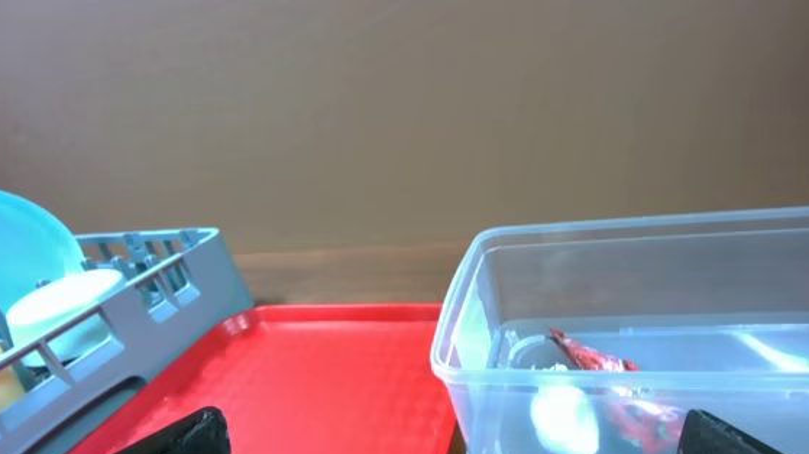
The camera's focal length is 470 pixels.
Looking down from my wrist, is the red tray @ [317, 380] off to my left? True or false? True.
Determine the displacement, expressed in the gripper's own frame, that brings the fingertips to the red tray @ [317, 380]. 12.1 cm left, then 19.8 cm down, then 25.7 cm forward.
